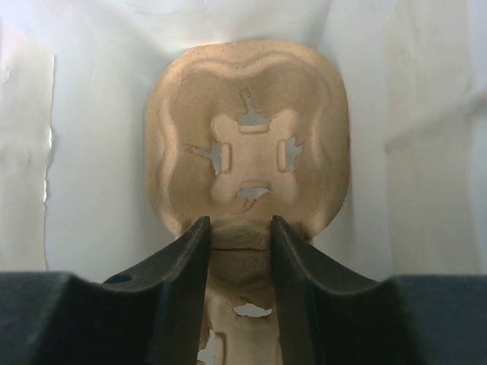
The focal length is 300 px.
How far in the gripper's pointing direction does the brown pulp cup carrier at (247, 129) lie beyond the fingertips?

2.4 in

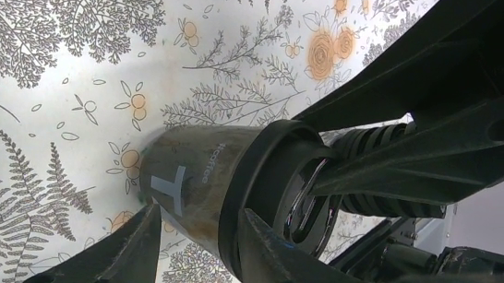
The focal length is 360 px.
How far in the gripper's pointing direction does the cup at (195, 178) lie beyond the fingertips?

1.2 in

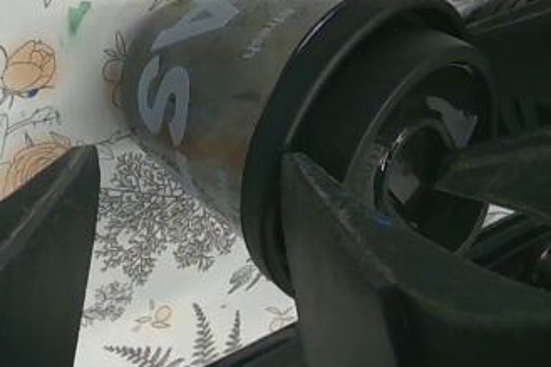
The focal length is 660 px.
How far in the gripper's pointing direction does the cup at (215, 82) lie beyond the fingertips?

1.2 in

